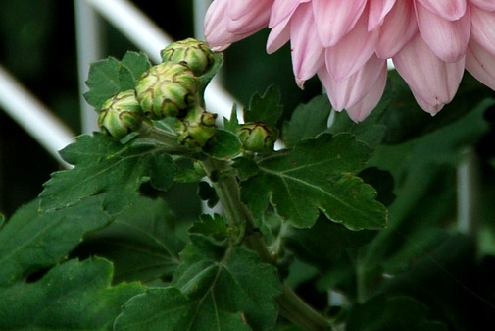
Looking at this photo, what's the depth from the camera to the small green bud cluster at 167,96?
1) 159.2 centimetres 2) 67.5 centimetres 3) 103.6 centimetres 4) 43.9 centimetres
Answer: 4) 43.9 centimetres
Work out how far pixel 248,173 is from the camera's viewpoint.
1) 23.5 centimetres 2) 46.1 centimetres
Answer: 2) 46.1 centimetres
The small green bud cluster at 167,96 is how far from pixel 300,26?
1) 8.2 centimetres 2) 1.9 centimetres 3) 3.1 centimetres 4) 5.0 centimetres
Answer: 3) 3.1 centimetres
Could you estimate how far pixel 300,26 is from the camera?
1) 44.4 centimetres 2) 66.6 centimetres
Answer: 1) 44.4 centimetres
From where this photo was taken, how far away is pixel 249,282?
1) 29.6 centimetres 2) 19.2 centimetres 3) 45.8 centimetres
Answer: 3) 45.8 centimetres
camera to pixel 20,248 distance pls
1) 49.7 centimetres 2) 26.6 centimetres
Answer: 1) 49.7 centimetres
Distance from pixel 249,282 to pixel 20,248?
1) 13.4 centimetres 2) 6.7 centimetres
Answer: 2) 6.7 centimetres
